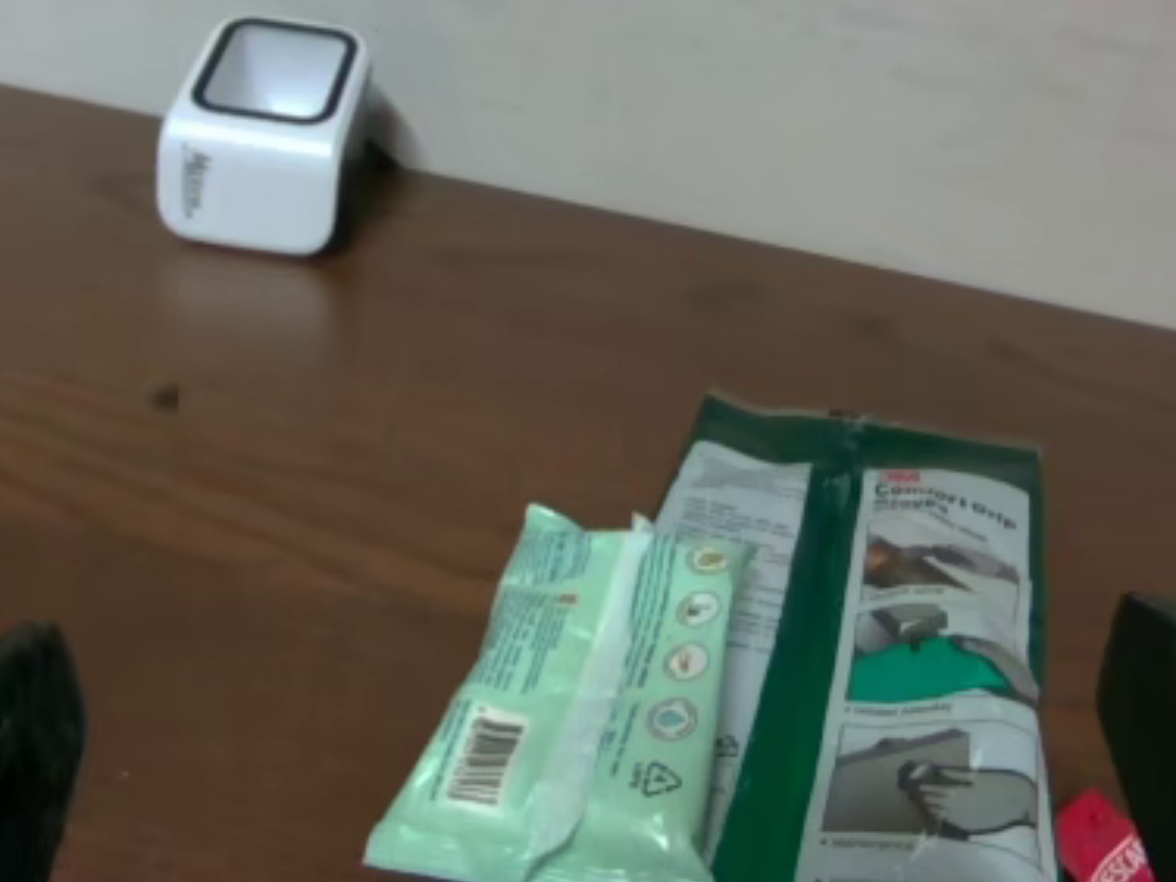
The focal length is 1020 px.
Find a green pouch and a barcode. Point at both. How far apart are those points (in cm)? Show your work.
Green pouch: at (880, 789), depth ~ 25.0 cm
Barcode: at (476, 780), depth ~ 25.4 cm
Offset in the image plane ~ 10.0 cm
Depth offset = 25.4 - 25.0 = 0.4 cm
Straight-line distance = sqrt(offset in the image plane**2 + depth offset**2) = sqrt(10.0**2 + 0.4**2) = 10.0 cm
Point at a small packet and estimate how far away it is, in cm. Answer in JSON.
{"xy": [548, 805], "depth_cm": 24.5}
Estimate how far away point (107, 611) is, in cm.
30.9
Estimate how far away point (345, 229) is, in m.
0.553
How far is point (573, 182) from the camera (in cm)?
62.5
